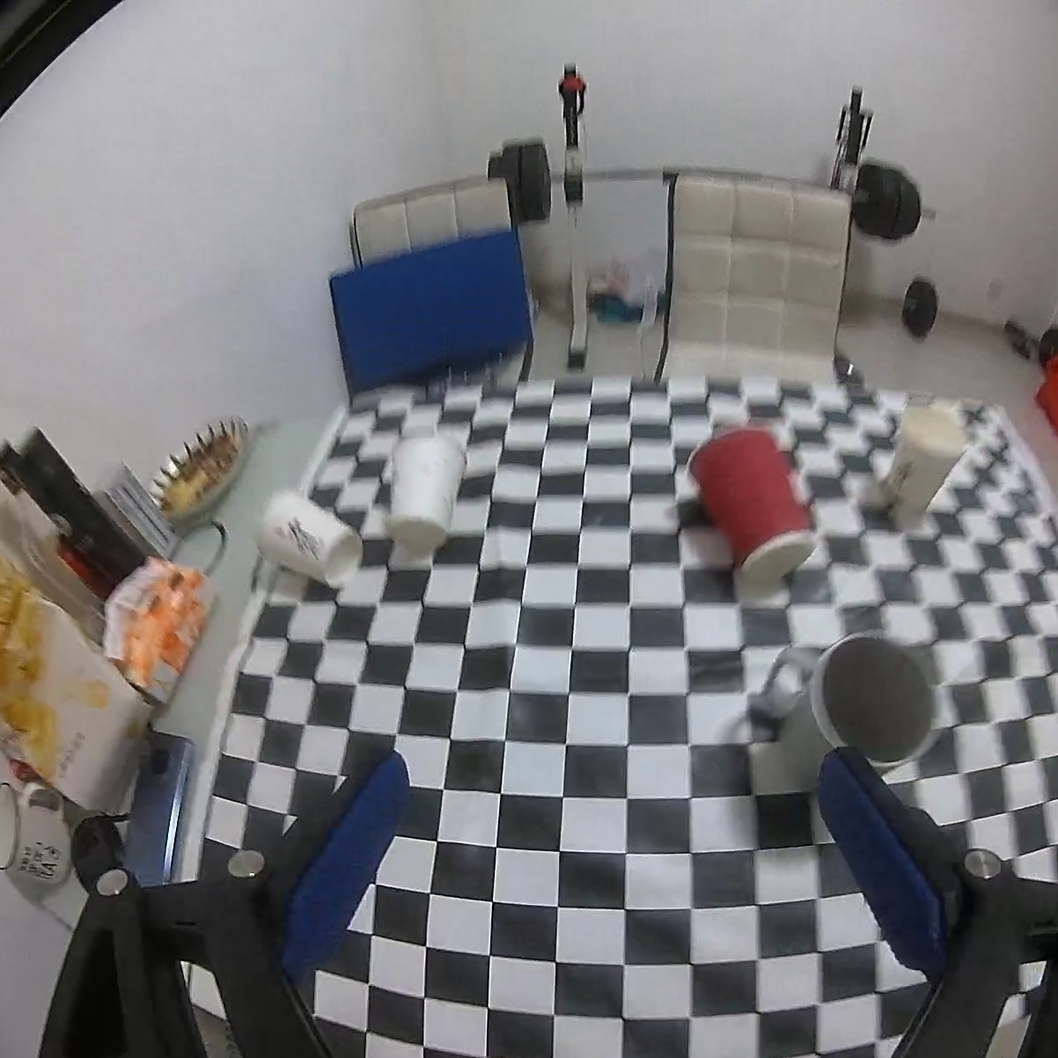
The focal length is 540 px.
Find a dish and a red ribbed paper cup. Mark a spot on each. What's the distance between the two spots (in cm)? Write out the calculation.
Dish: pixel (198, 459), depth ≈ 55.6 cm
Red ribbed paper cup: pixel (753, 500), depth ≈ 39.9 cm
Difference in the image plane ≈ 67.4 cm
Depth difference = 55.6 - 39.9 = 15.7 cm
Distance = √(difference in the image plane² + depth difference²) = √(67.4² + 15.7²) = 69.2 cm
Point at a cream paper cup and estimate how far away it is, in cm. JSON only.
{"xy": [920, 463], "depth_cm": 42.4}
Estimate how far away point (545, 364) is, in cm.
181.9
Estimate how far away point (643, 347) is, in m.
1.864
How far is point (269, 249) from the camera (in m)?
0.686
